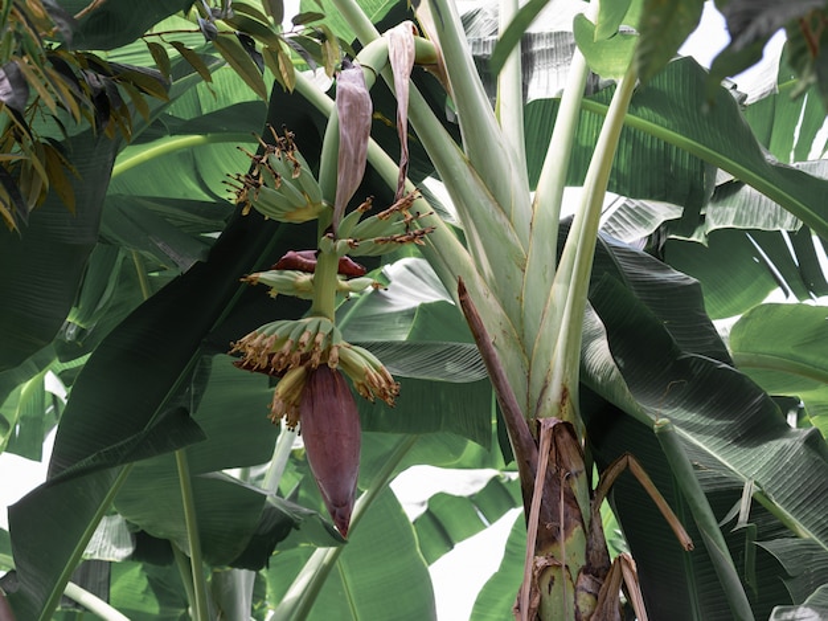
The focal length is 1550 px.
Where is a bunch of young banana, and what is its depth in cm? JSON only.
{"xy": [304, 282], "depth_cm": 277.3}
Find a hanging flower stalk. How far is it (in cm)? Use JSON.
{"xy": [322, 284], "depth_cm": 268.1}
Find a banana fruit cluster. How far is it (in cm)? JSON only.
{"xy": [307, 356], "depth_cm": 264.0}
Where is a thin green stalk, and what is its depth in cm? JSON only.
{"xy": [576, 276], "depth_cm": 314.4}
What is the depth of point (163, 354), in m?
3.77
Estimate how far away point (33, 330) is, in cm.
370.2
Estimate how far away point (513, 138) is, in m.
3.49
